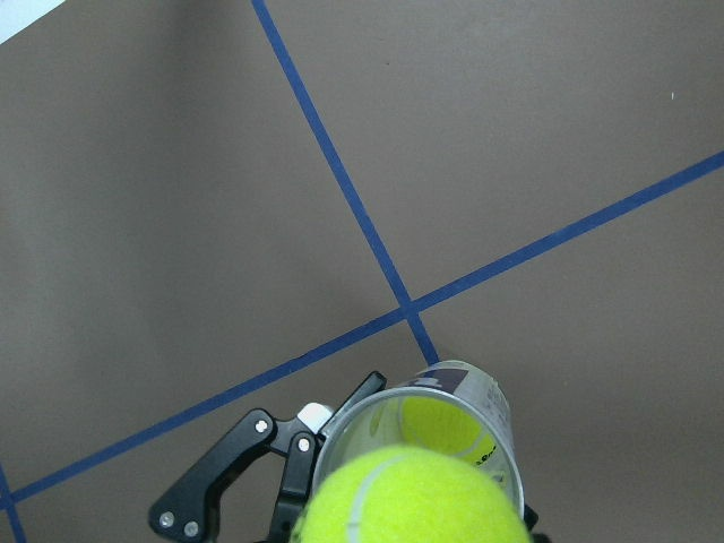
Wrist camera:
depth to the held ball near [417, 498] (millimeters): 133
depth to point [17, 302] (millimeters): 479
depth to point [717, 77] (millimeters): 372
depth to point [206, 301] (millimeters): 441
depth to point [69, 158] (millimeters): 477
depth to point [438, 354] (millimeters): 399
